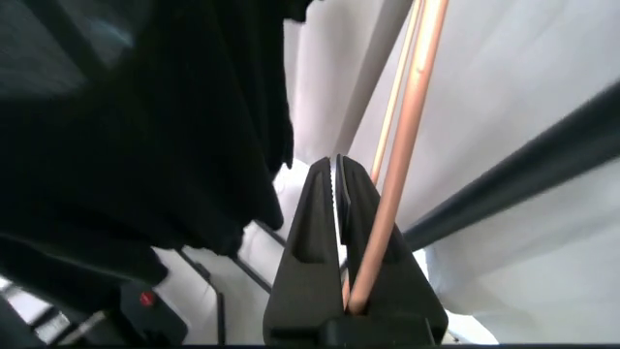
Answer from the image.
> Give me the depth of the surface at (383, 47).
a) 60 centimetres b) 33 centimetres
a
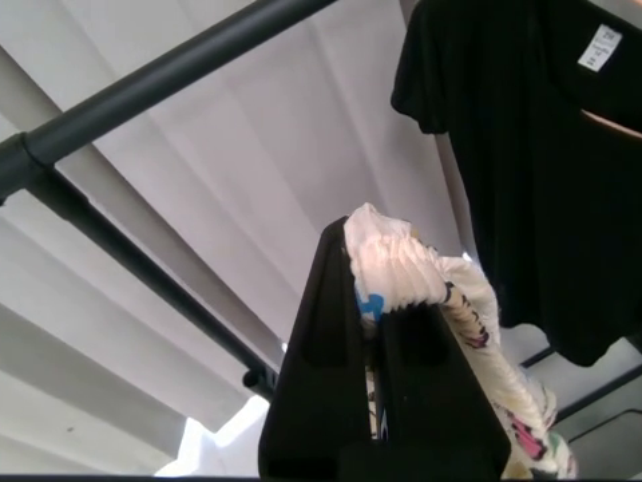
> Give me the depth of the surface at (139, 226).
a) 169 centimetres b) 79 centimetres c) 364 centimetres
b
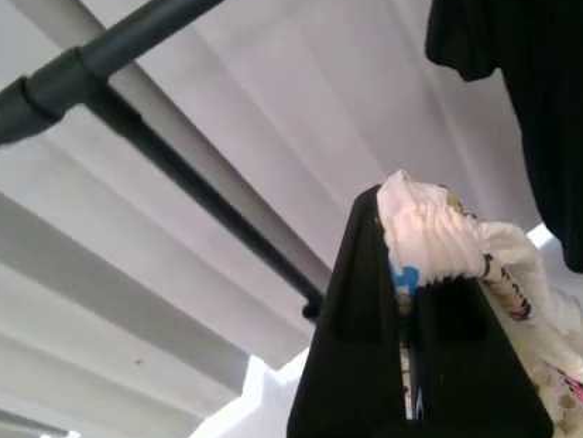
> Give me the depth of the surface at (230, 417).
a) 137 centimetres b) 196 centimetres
a
